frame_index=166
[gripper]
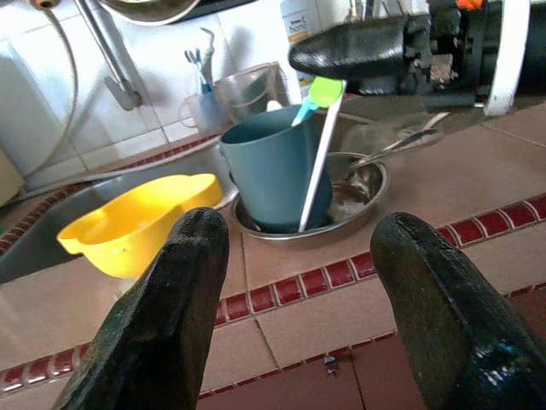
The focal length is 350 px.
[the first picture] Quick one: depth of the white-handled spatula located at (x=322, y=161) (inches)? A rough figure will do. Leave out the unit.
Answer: 10
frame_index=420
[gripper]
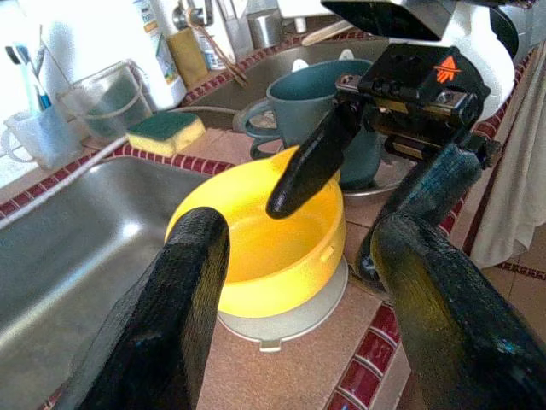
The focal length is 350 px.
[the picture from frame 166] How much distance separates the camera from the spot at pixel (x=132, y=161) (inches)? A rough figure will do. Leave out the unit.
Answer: 28
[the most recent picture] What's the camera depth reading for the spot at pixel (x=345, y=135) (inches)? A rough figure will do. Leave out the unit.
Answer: 8
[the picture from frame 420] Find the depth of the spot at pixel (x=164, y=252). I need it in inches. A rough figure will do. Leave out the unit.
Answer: 3
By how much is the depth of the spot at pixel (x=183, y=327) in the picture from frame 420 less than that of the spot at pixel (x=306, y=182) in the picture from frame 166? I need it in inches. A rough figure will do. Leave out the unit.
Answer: 8
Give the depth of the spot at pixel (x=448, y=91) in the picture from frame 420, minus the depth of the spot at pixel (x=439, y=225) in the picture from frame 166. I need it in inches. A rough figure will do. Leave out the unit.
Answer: -4
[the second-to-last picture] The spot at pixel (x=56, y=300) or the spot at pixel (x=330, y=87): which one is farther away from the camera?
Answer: spot at pixel (x=56, y=300)
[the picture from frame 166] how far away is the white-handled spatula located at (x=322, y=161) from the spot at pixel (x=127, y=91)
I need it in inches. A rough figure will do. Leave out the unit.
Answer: 21
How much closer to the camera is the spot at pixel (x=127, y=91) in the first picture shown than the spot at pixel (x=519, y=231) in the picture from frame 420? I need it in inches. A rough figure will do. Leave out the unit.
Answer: 7
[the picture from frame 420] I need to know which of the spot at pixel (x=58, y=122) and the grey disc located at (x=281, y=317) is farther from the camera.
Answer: spot at pixel (x=58, y=122)
